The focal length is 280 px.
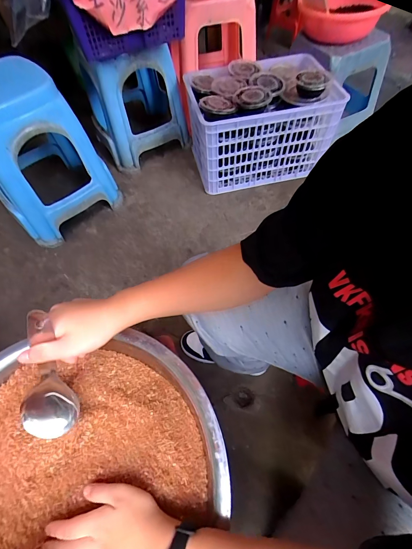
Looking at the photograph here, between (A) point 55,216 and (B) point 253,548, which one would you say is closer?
(B) point 253,548

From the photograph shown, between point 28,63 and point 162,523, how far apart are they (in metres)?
1.123

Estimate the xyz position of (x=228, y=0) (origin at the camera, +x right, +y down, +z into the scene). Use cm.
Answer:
(8.6, -104.3, 107.3)

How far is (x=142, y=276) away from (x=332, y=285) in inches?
27.98

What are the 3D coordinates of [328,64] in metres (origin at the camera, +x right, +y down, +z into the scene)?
(0.473, -0.813, 1.091)

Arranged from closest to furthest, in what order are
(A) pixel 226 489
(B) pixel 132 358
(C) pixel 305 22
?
1. (A) pixel 226 489
2. (B) pixel 132 358
3. (C) pixel 305 22

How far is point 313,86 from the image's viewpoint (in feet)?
2.916

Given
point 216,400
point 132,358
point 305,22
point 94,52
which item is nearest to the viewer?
point 132,358

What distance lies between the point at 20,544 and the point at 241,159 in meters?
1.050

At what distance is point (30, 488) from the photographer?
0.368 metres

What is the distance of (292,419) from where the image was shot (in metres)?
0.700

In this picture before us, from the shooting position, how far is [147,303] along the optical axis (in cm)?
34.1

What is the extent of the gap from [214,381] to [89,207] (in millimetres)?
720

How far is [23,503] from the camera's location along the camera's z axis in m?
0.359

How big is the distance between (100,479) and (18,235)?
0.945 m

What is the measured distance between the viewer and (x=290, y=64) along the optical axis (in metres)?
1.057

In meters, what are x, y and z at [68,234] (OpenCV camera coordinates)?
(-0.500, -0.145, 1.023)

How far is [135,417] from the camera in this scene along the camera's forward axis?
40.1cm

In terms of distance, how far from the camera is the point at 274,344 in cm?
45.1

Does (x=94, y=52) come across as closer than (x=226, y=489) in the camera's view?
No

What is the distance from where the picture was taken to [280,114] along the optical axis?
0.885 metres

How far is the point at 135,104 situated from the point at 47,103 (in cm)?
84.5

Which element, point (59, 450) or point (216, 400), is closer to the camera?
point (59, 450)
